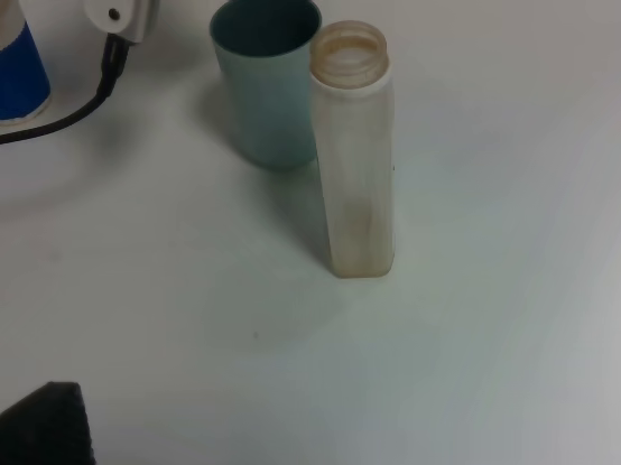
How far away along the pointing direction is the bottle from the gripper fingertips?
A: 23.4cm B: 16.1cm
Answer: A
